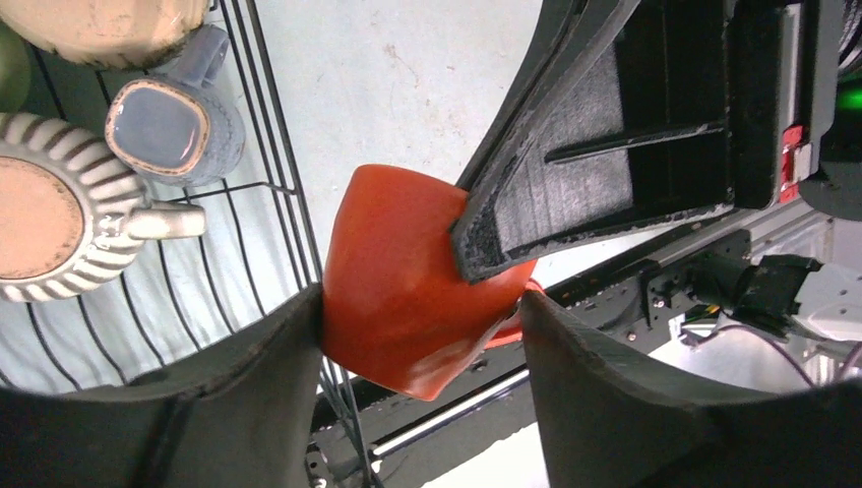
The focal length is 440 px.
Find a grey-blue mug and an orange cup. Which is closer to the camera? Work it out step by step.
Grey-blue mug: pixel (173, 127), depth: about 21.5 cm
Orange cup: pixel (396, 275), depth: about 11.1 cm
Compare the depths: 11.1 < 21.5
Closer: orange cup
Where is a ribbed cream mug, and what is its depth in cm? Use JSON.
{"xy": [51, 219], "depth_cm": 21.3}
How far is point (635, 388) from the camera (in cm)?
6.7
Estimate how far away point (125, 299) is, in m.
0.319
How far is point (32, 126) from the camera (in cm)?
21.3
